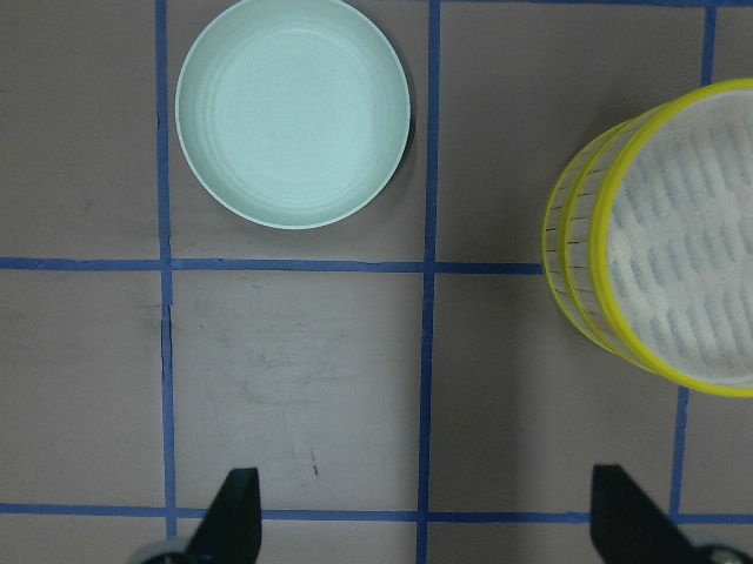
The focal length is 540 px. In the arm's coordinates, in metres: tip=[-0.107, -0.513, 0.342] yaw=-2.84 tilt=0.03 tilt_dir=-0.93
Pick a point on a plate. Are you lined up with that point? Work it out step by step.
Plate: pixel (294, 96)
Going straight down, the gripper lands at: (396, 315)
Gap right in the picture ≈ -0.091 m
Gap up in the picture ≈ 0.198 m
Picture right, in the arm's axes = (cos(yaw), sin(yaw)) = (cos(-2.84), sin(-2.84)) = (-0.955, -0.297)
Picture up, in the arm's axes = (-sin(yaw), cos(yaw)) = (0.297, -0.955)
Move = gap right × picture right + gap up × picture up = -0.091 × (-0.955, -0.297) + 0.198 × (0.297, -0.955) = (0.146, -0.162) m
Goal = tip + move = (-0.107, -0.513) + (0.146, -0.162) = (0.039, -0.675) m
Distance to move = √(0.146² + (-0.162)²) = 0.218 m
Lined up (within 0.02 m)? 0.218 ≥ 0.02, so no
